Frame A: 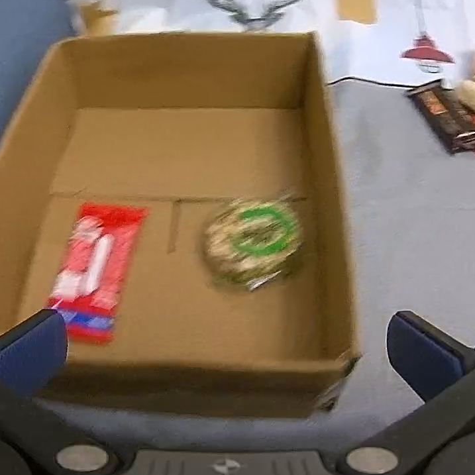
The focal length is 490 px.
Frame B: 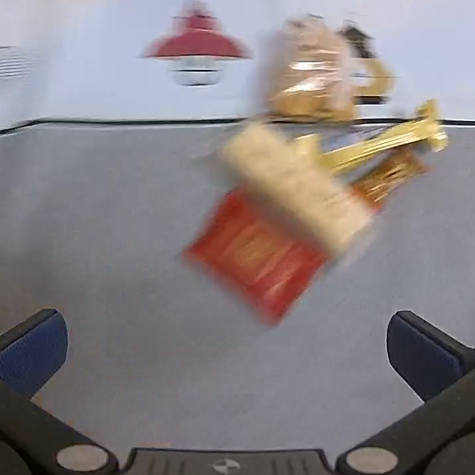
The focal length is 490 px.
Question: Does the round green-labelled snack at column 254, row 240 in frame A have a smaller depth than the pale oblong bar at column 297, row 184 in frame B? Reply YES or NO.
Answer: NO

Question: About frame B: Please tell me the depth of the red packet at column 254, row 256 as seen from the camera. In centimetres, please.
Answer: about 32.1 cm

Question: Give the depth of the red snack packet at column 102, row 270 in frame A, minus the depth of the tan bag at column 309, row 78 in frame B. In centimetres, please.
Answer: 6.8 cm

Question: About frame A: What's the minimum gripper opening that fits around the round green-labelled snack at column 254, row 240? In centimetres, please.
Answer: about 8.5 cm

